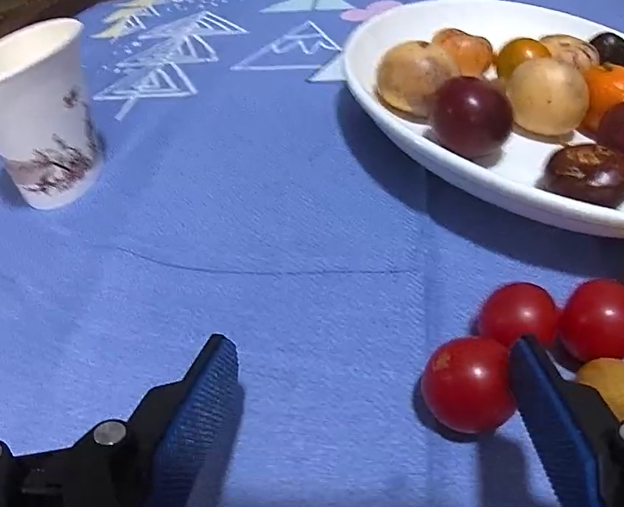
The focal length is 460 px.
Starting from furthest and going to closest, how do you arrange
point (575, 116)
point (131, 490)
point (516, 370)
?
point (575, 116)
point (516, 370)
point (131, 490)

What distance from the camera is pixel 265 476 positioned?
0.13m

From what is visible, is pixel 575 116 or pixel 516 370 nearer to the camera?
pixel 516 370

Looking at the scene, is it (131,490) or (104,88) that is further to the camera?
(104,88)

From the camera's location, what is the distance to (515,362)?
0.362 ft

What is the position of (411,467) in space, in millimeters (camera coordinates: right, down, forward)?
(28, 65, 124)

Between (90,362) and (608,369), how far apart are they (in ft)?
0.58

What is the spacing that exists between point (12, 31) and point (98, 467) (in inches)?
39.04

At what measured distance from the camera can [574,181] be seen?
15.9cm

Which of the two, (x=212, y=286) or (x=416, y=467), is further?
(x=212, y=286)

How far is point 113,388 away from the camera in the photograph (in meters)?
0.15

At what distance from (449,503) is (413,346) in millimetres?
56

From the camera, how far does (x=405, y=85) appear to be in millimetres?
210

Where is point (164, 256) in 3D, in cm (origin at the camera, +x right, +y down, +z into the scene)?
(-6.3, 0.2, 18.7)

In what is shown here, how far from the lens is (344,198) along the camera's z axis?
20.3 cm

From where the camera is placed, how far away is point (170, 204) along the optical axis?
210 millimetres

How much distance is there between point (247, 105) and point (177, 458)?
22.4cm

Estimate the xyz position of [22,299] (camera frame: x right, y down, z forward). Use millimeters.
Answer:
(-131, 22, 175)

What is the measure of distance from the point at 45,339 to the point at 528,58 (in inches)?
10.97

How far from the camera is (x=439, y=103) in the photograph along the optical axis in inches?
7.36

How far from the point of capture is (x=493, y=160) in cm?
20.3

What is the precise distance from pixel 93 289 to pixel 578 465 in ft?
0.59

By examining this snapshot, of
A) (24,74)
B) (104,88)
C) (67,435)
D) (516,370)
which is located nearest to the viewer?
(516,370)
